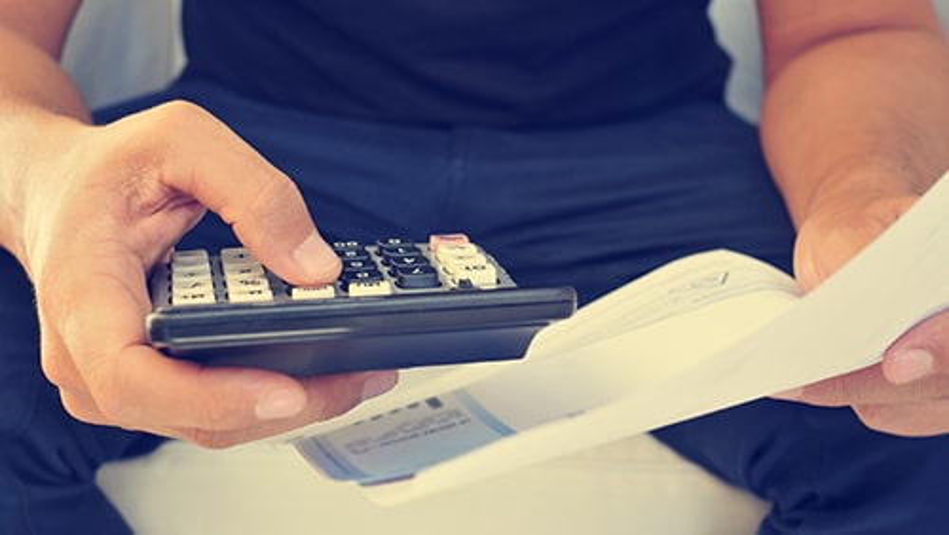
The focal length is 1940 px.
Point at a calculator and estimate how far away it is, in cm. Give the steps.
Pixel: (352, 310)
Edge pixels: (147, 317), (576, 306)
Apparent span = √((576 - 147)² + (317 - 306)²) = 429 px
Actual span ≈ 10.8 cm
Distance from the camera = focal length · actual span / apparent span = 1940 · 10.8 / 429 = 48.8 cm
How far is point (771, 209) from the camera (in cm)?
67.7
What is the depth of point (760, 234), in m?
0.660
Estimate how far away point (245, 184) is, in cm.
49.6
